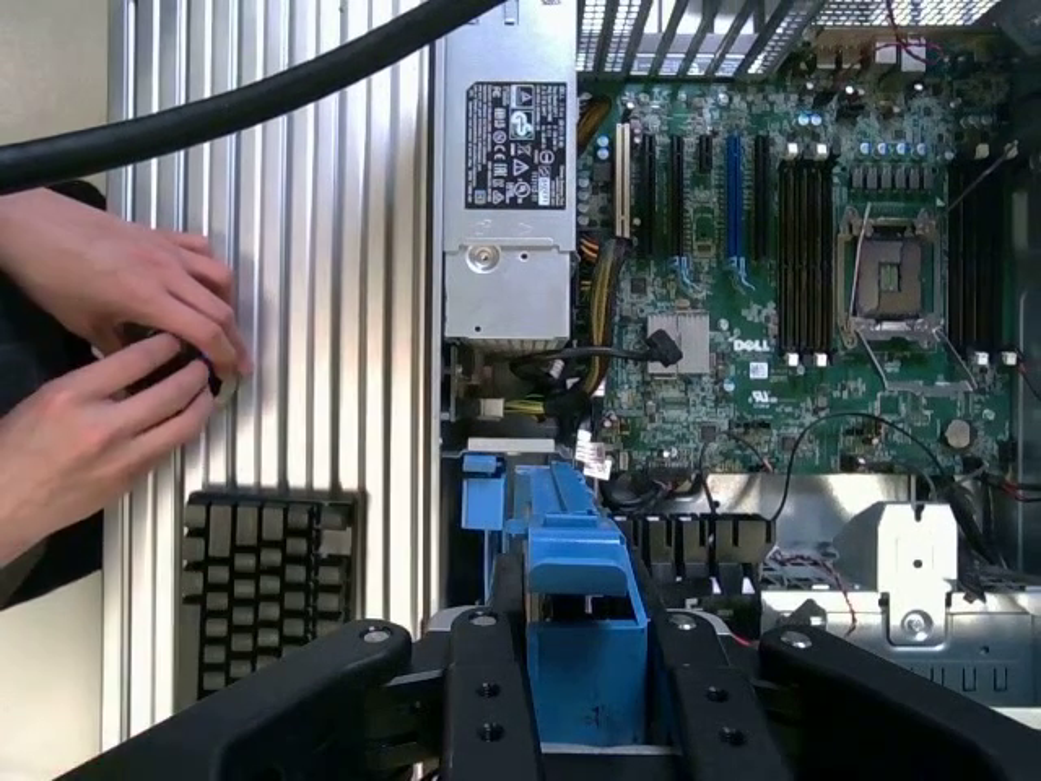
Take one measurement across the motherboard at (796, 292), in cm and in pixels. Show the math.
Actual span ≈ 26.0 cm
Edge pixels: (790, 78), (801, 429)
Apparent span = √((801 - 790)² + (429 - 78)²) = 351 px
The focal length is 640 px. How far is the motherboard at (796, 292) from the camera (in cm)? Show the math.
Distance from the camera = focal length × actual span / apparent span = 640 × 26.0 / 351 = 47.4 cm
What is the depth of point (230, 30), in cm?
49.2
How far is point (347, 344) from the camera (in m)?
0.494
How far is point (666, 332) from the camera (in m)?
0.427
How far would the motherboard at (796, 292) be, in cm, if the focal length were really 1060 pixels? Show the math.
Distance from the camera = focal length × actual span / apparent span = 1060 × 26.0 / 351 = 78.5 cm
